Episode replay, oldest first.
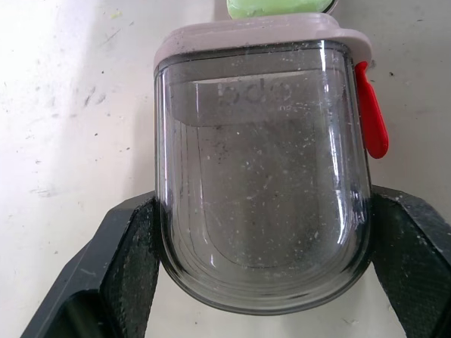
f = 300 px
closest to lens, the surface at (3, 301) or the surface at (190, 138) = The surface at (190, 138)
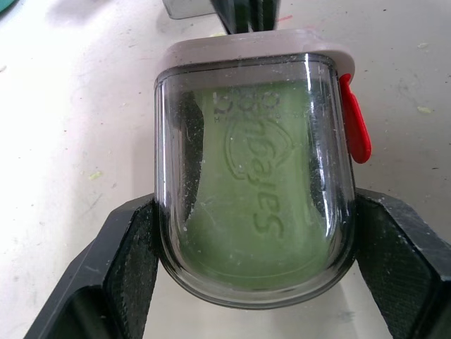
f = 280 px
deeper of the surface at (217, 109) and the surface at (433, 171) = The surface at (433, 171)
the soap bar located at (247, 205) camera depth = 0.081 metres
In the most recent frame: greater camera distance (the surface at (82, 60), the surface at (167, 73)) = The surface at (82, 60)
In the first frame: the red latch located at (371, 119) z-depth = 0.091 metres
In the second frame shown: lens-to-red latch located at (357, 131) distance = 0.090 metres
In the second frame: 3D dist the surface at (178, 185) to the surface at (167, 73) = 0.038 metres
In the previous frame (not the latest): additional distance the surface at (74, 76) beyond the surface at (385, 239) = 0.095 metres
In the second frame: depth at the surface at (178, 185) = 0.085 metres
